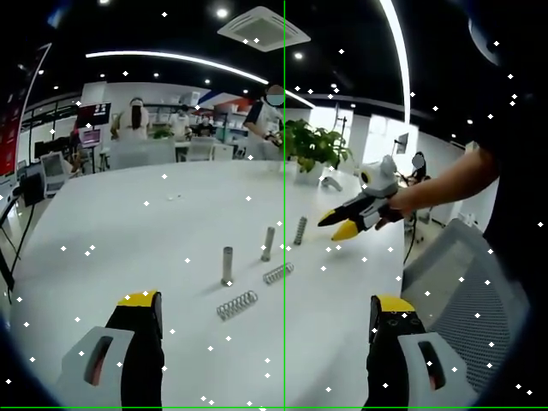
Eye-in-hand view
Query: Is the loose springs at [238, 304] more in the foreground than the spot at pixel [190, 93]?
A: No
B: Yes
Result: B
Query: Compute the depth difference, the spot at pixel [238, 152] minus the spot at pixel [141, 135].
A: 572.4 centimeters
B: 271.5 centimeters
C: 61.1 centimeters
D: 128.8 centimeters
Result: B
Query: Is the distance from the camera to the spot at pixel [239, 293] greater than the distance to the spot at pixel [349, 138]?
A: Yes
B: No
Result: B
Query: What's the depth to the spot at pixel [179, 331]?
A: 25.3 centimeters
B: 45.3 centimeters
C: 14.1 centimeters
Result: C
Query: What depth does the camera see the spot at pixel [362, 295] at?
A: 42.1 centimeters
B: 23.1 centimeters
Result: B
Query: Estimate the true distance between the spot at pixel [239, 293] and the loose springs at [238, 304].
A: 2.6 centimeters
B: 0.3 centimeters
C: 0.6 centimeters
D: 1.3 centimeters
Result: A
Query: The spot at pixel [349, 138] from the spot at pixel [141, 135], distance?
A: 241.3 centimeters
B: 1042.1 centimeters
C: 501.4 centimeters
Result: C
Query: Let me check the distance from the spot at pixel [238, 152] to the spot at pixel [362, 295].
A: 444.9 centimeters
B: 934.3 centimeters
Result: A
